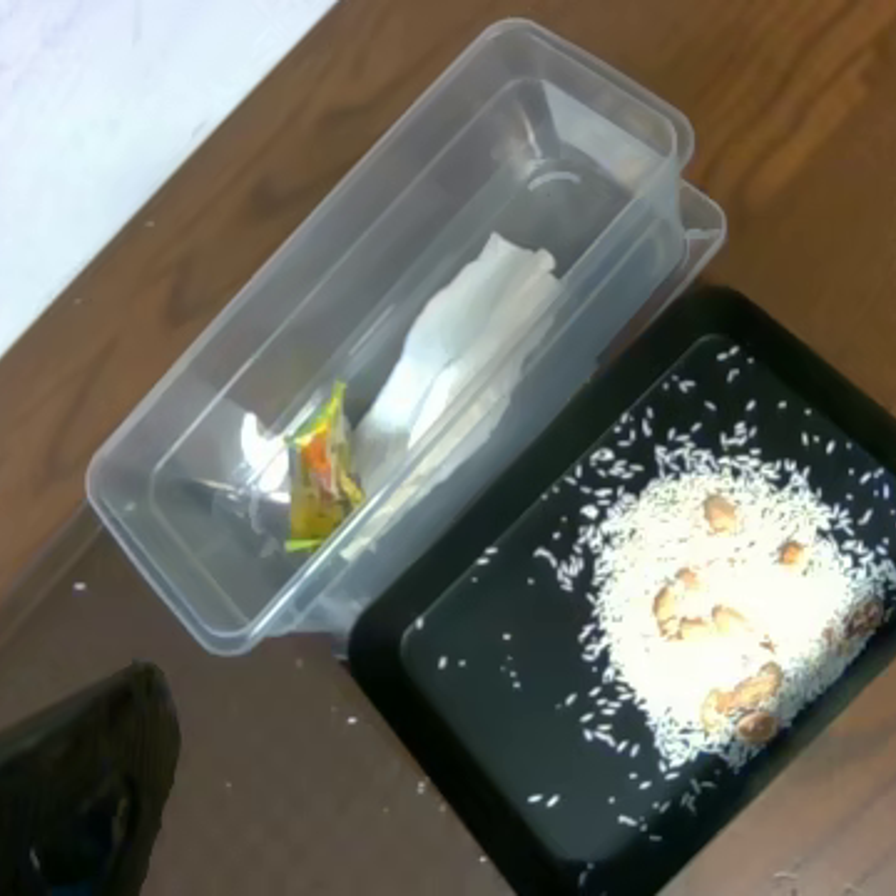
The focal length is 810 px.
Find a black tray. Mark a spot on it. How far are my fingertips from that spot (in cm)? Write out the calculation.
Where the fingertips would meet: at (560, 740), depth ≈ 9.5 cm
Black tray: at (479, 608), depth ≈ 42.8 cm
Ahead = object depth - fingertip depth = 42.8 - 9.5 = 33.3 cm
Right of the fingertips ≈ -4.4 cm
Down from the fingertips ≈ 5.2 cm
Total distance = √(ahead² + right² + down²) = √(33.3² + (-4.4)² + 5.2²) = 34.0 cm
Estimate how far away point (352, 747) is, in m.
0.425
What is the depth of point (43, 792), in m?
0.073
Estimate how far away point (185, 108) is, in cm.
54.9
